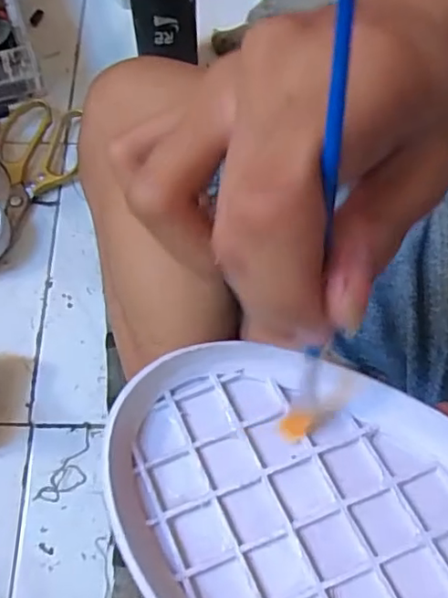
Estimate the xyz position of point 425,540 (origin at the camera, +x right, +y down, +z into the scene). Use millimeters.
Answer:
(59, 71, 174)

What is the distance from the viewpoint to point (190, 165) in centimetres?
15.0

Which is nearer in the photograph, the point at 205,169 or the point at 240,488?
the point at 205,169

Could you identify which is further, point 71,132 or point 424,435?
point 71,132

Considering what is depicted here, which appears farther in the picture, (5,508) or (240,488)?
(5,508)

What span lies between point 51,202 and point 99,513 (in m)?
0.306

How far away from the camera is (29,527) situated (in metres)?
0.472

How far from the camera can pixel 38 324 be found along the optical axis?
20.98 inches

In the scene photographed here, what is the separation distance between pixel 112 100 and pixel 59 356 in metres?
0.232

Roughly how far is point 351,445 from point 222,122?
4.33 inches

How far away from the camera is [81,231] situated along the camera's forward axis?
57.1 cm

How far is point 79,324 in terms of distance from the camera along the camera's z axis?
1.752 feet

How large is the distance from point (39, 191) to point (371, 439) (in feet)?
1.548

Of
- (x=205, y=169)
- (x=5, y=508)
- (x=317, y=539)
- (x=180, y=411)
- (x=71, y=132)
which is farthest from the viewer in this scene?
(x=71, y=132)

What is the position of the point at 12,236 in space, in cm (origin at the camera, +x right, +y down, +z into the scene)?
(-20.9, -6.3, 55.6)

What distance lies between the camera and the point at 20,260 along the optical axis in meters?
0.554

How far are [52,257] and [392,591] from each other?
1.512 feet

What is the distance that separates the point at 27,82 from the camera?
572 millimetres

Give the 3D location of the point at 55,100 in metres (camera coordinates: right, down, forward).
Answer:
(-0.193, -0.227, 0.637)

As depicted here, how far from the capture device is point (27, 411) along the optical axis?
0.507 m

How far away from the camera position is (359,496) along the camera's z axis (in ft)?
0.595

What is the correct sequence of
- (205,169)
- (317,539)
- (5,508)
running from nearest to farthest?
(205,169), (317,539), (5,508)

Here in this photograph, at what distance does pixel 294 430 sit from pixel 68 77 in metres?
0.586
